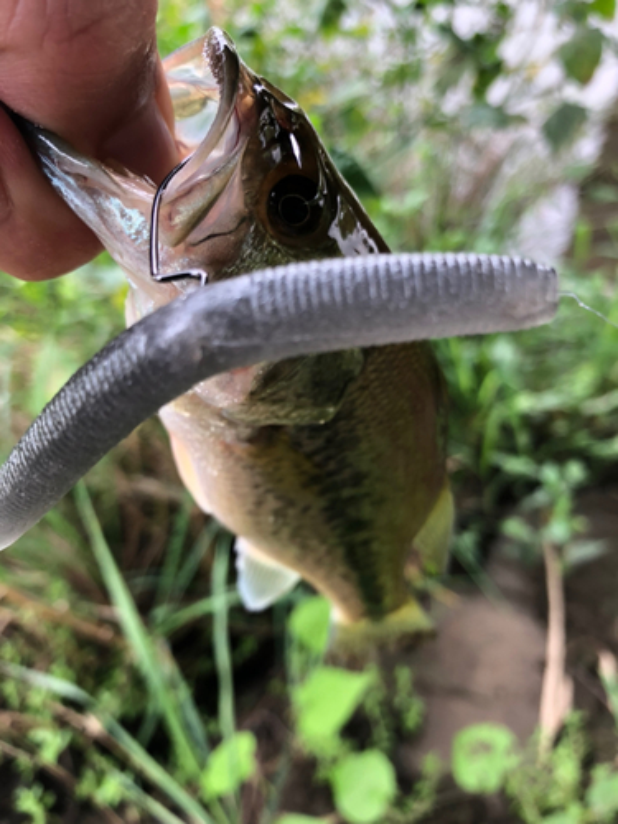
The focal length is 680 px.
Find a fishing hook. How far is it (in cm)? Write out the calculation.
Pixel: (155, 234)
Edges: (163, 178), (172, 279)
Apparent span = √((172 - 163)² + (279 - 178)²) = 101 px
True span ≈ 1.5 cm
Depth = focal length × true span / apparent span = 680 × 1.5 / 101 = 10.1 cm
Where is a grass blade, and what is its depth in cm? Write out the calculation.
Pixel: (139, 641)
Edges: (76, 486), (198, 777)
Apparent span = √((198 - 76)² + (777 - 486)²) = 316 px
True span ≈ 10.5 cm
Depth = focal length × true span / apparent span = 680 × 10.5 / 316 = 22.6 cm
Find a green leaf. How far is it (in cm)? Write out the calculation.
Pixel: (327, 702)
Edges: (300, 737), (353, 673)
Apparent span = √((353 - 300)² + (737 - 673)²) = 83 px
True span ≈ 2.9 cm
Depth = focal length × true span / apparent span = 680 × 2.9 / 83 = 23.8 cm
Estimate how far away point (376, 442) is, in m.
0.140
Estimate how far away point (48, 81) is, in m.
0.107
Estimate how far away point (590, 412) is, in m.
0.323
